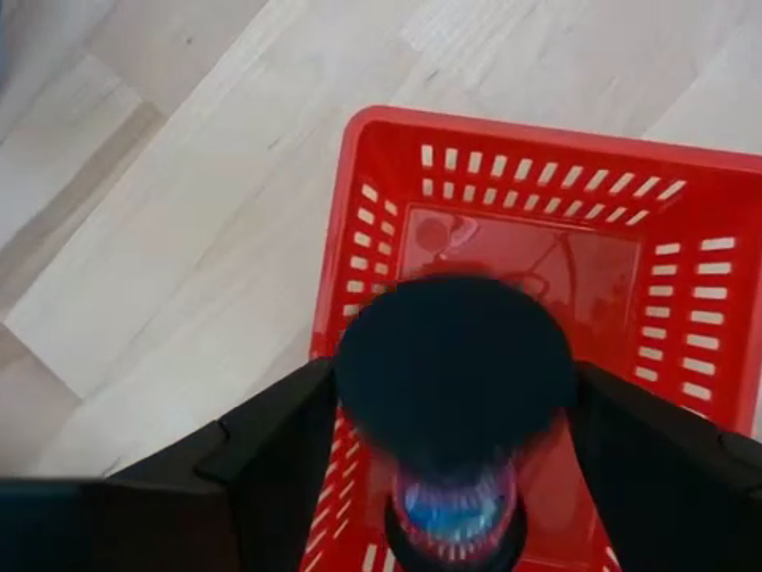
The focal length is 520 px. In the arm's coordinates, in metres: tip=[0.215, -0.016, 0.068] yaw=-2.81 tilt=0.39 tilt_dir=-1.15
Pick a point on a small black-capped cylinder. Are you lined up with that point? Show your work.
Small black-capped cylinder: pixel (451, 382)
Spot straight below the gripper: (449, 381)
Error right in the image ≈ 0.000 m
Error up in the image ≈ 0.002 m
Image right, in the arm's axes = (cos(yaw), sin(yaw)) = (cos(-2.81), sin(-2.81)) = (-0.946, -0.326)
Image up, in the arm's axes = (-sin(yaw), cos(yaw)) = (0.326, -0.946)
Move = error right × image right + error up × image up = 0.000 × (-0.946, -0.326) + 0.002 × (0.326, -0.946) = (0.001, -0.002) m
Target = tip + move = (0.215, -0.016) + (0.001, -0.002) = (0.216, -0.018) m
Length of the move = √(0.001² + (-0.002)²) = 0.002 m
Lined up (within 0.02 m)? 0.002 < 0.02, so yes
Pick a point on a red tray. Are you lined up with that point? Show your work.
Red tray: pixel (715, 207)
Spot straight below the gripper: (449, 381)
Error right in the image ≈ 0.077 m
Error up in the image ≈ 0.043 m
Image right, in the arm's axes = (cos(yaw), sin(yaw)) = (cos(-2.81), sin(-2.81)) = (-0.946, -0.326)
Image up, in the arm's axes = (-sin(yaw), cos(yaw)) = (0.326, -0.946)
Move = error right × image right + error up × image up = 0.077 × (-0.946, -0.326) + 0.043 × (0.326, -0.946) = (-0.059, -0.066) m
Target = tip + move = (0.215, -0.016) + (-0.059, -0.066) = (0.156, -0.082) m
Length of the move = √((-0.059)² + (-0.066)²) = 0.089 m
Lined up (within 0.02 m)? 0.089 ≥ 0.02, so no
